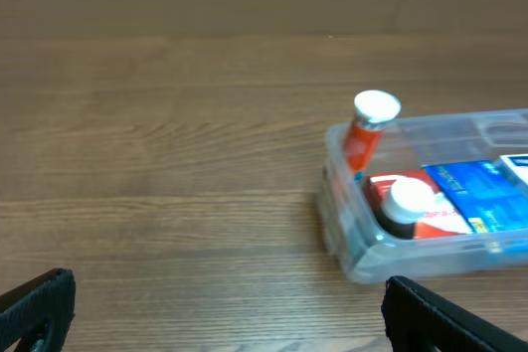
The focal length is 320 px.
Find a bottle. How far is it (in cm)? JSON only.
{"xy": [378, 104], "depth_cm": 26.0}
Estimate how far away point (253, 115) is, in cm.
46.7
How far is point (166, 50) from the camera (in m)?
0.575
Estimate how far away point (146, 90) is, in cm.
50.0
